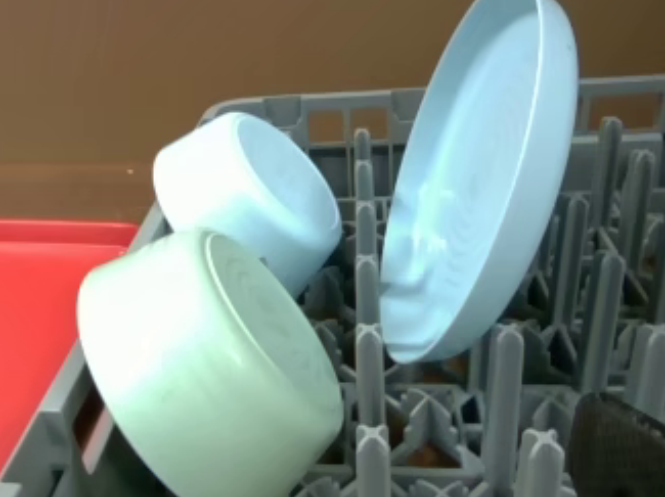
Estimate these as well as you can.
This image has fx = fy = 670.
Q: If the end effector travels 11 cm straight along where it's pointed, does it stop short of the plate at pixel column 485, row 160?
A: yes
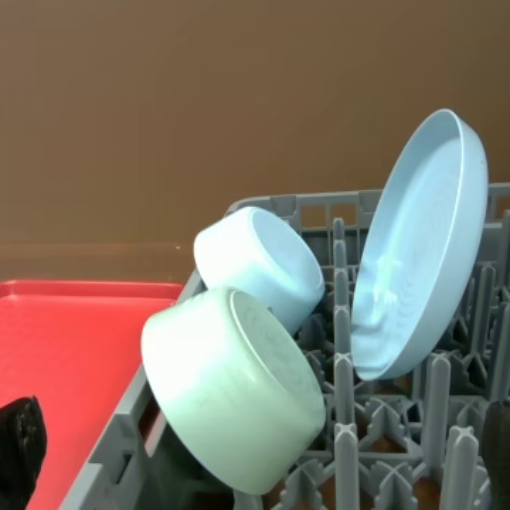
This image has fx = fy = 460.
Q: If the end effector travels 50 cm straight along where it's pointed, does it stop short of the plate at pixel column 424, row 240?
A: no
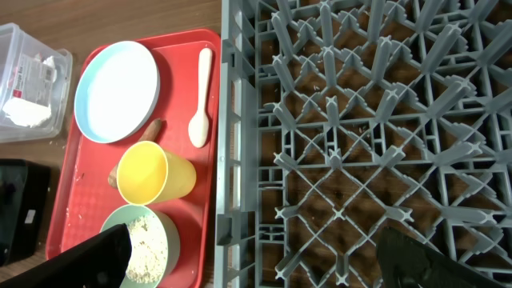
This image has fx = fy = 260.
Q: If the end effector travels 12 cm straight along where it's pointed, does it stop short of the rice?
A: yes
